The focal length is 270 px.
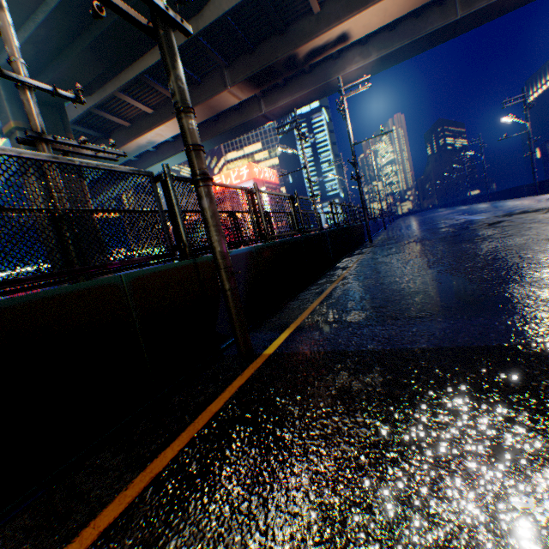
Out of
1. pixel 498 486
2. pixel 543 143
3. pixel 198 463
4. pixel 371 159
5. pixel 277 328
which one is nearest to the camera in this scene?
pixel 498 486

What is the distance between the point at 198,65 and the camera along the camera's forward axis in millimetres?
18688

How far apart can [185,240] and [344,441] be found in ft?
9.88

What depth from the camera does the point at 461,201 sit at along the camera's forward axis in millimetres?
59469

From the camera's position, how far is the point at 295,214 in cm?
833

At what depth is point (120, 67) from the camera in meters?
16.0

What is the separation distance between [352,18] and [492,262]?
17.5 meters

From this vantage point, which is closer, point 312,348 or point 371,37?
point 312,348

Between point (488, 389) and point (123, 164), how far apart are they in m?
37.4

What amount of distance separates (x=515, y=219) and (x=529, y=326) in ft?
39.7

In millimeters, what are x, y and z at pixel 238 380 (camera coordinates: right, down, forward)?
(-373, 1111, 2879)

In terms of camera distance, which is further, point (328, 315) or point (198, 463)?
point (328, 315)

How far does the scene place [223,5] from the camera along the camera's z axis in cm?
1488

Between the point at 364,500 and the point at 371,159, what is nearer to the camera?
the point at 364,500

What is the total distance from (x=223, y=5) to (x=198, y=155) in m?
17.7

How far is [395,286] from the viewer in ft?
16.9

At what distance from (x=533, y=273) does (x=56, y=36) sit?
20412 millimetres

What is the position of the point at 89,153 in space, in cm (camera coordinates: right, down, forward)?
(-384, -252, 570)

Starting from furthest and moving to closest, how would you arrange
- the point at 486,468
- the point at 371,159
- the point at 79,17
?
1. the point at 371,159
2. the point at 79,17
3. the point at 486,468

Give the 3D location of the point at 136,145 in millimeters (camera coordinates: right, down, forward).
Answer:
(-12202, -11442, 24328)

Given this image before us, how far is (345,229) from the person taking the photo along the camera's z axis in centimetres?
1351

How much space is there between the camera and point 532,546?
1013 mm

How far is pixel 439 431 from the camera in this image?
5.33 feet
